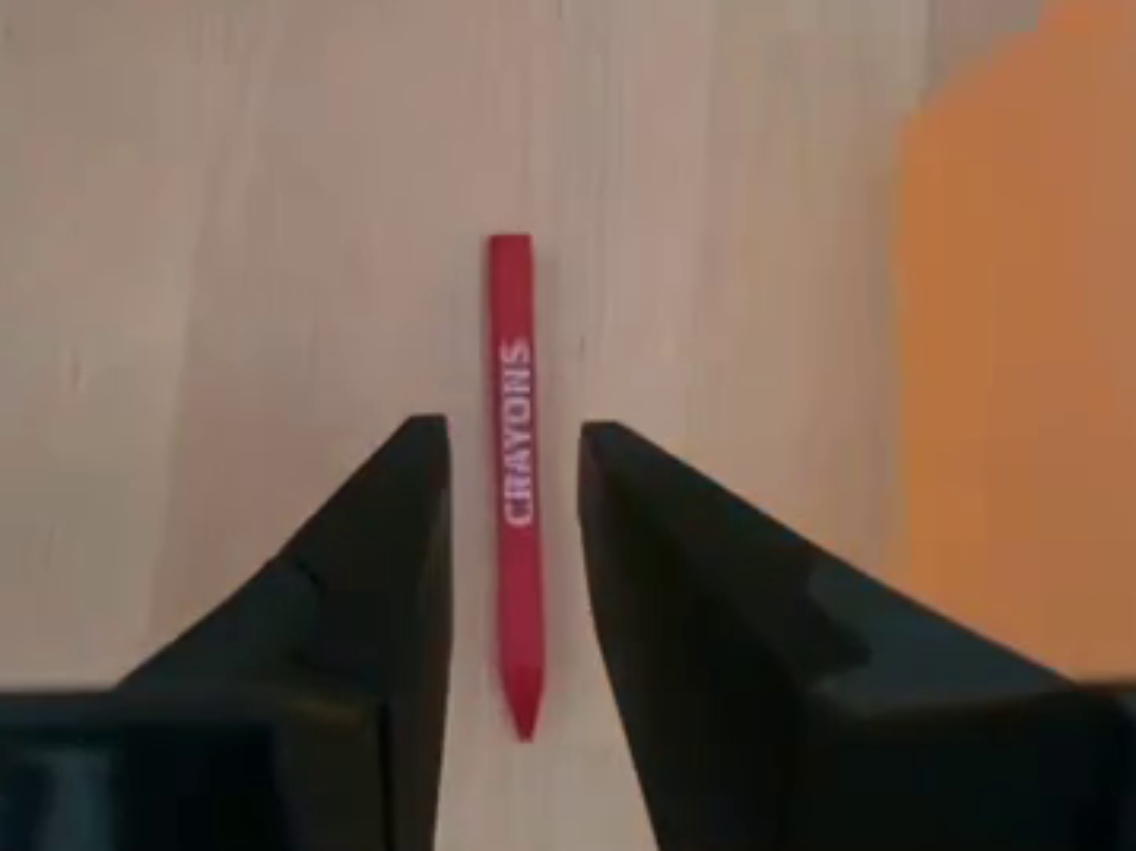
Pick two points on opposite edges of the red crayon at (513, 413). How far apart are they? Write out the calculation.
Real span ~ 8.9 cm
Endpoints: (508, 235), (524, 740)
Apparent span = sqrt((524 - 508)**2 + (740 - 235)**2) = 505 px
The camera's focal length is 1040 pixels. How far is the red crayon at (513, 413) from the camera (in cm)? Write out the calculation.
Depth = focal length * real span / apparent span = 1040 * 8.9 / 505 = 18.3 cm
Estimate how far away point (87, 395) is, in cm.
17.7
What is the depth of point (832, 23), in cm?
20.9
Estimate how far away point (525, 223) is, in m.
0.193
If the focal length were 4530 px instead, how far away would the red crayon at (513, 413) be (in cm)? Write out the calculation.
Depth = focal length * real span / apparent span = 4530 * 8.9 / 505 = 79.8 cm
